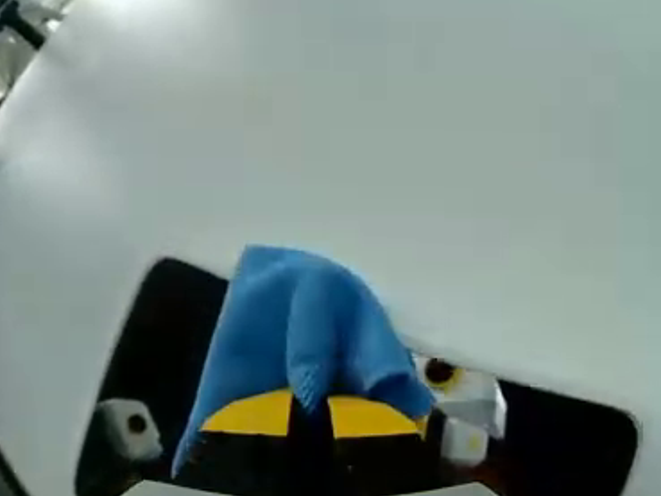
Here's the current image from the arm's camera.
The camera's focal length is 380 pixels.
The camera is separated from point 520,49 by 0.16 m.
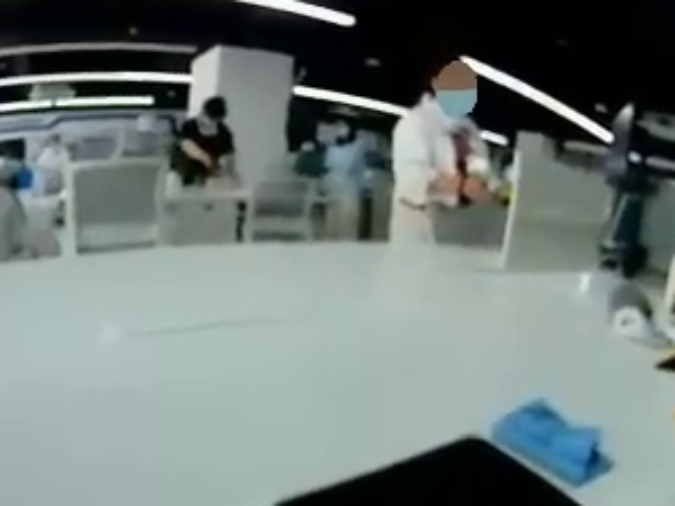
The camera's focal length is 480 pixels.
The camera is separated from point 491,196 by 1.86 m.
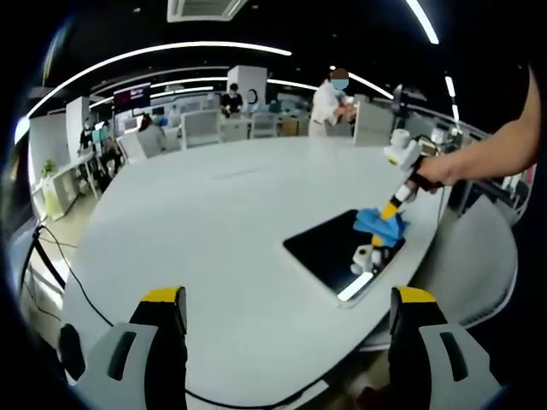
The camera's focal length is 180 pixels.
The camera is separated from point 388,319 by 0.19 m.
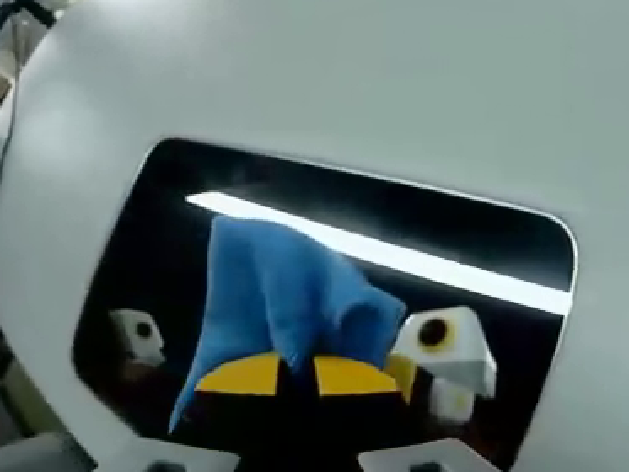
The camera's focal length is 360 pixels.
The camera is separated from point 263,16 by 0.21 m.
